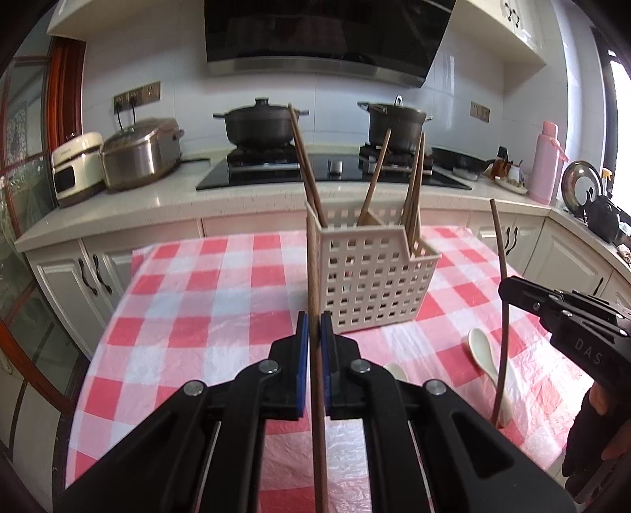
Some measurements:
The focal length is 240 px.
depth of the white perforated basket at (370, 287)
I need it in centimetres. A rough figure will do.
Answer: approx. 26 cm
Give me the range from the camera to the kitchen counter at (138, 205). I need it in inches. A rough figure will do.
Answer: approx. 18 in
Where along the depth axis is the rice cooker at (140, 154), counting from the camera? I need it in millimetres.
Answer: approx. 540 mm
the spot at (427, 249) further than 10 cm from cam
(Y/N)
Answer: Y
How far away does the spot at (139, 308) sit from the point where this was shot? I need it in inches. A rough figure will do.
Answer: approx. 12 in
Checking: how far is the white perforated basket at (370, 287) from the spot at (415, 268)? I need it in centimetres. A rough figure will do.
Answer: approx. 6 cm
